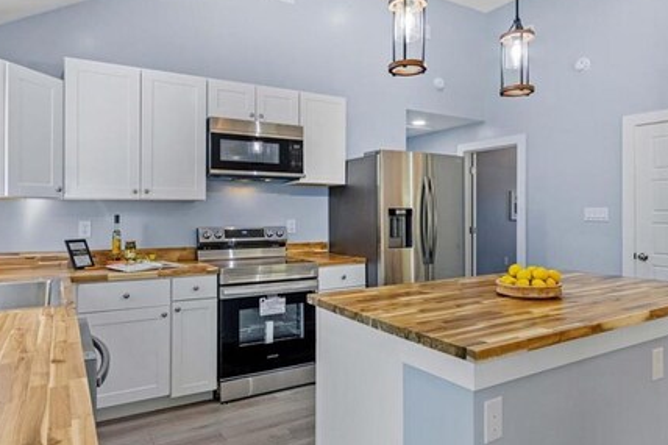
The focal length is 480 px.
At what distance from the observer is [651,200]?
4.10 metres

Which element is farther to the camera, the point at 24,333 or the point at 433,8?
the point at 433,8

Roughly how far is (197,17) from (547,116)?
11.5 ft

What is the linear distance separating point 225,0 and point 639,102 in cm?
368

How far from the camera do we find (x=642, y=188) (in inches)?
164

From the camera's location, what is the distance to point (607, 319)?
5.52 feet

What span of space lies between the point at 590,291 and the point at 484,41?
13.7ft

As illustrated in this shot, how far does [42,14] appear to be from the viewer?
333 centimetres

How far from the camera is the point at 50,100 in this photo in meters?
3.05

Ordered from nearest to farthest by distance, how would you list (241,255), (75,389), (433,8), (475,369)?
(75,389) → (475,369) → (241,255) → (433,8)

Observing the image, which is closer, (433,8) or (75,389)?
(75,389)

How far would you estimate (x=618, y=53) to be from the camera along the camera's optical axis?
432 centimetres

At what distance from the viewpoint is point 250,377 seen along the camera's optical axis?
11.4ft

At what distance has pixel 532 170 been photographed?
5071 mm

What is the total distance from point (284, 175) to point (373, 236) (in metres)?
0.90

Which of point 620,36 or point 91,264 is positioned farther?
point 620,36

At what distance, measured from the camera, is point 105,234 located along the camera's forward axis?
357 cm

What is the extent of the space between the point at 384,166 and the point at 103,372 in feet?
8.53

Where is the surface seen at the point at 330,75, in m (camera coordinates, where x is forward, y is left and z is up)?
(4.57, 0.04, 1.41)

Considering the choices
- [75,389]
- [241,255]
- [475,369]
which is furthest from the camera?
[241,255]

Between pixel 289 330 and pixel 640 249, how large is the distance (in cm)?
308

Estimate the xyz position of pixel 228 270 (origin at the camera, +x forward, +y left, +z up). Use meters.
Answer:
(3.37, 0.74, -0.34)

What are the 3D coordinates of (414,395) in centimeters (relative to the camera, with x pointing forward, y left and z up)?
(170, -28, -60)
